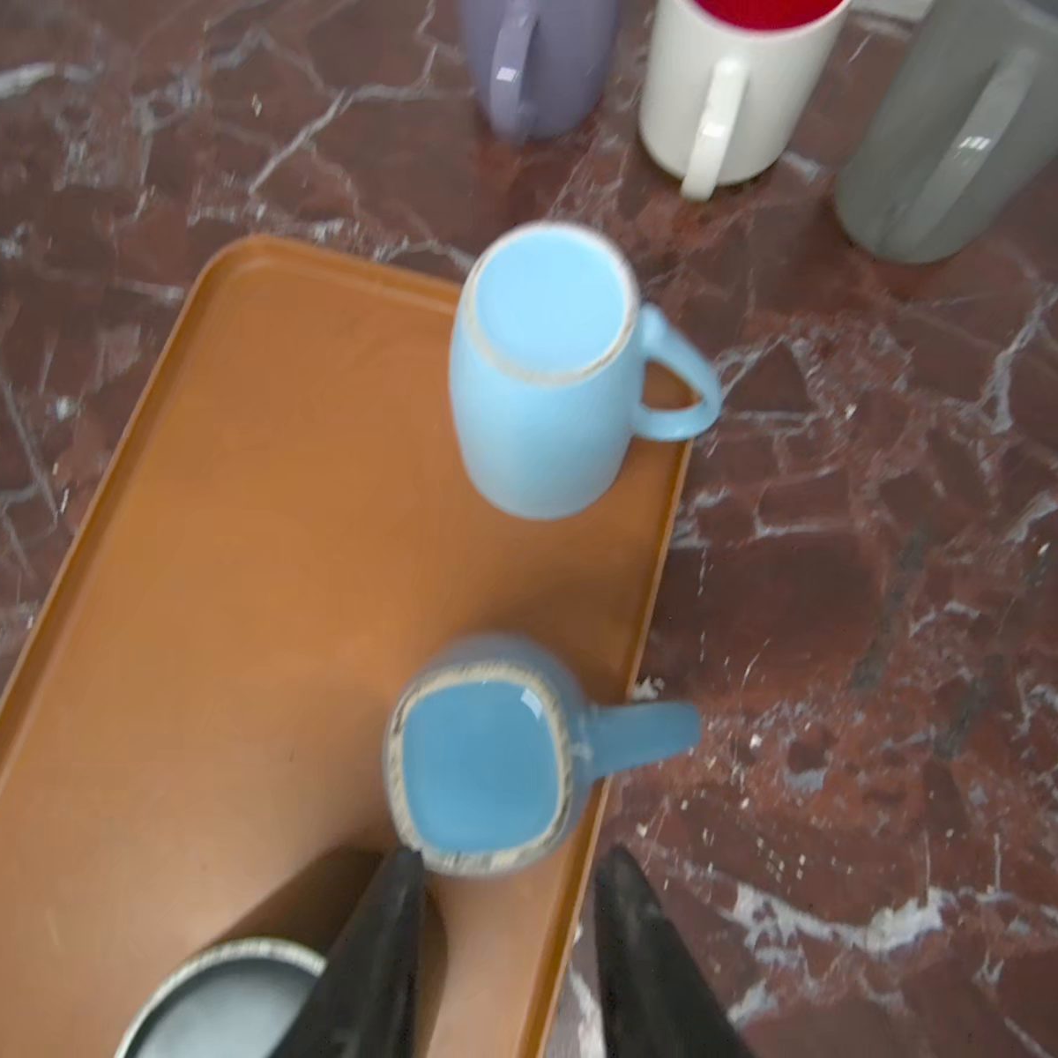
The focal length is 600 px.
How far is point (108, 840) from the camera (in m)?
0.264
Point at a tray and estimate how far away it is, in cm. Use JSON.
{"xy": [291, 545], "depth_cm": 29.1}
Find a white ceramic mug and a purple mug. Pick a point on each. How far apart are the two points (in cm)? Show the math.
White ceramic mug: pixel (732, 78), depth ≈ 26.0 cm
Purple mug: pixel (538, 46), depth ≈ 28.3 cm
Offset in the image plane ≈ 8.9 cm
Depth offset = 28.3 - 26.0 = 2.3 cm
Distance = √(offset in the image plane² + depth offset²) = √(8.9² + 2.3²) = 9.2 cm
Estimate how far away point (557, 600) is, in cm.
27.8
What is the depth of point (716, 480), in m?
0.291
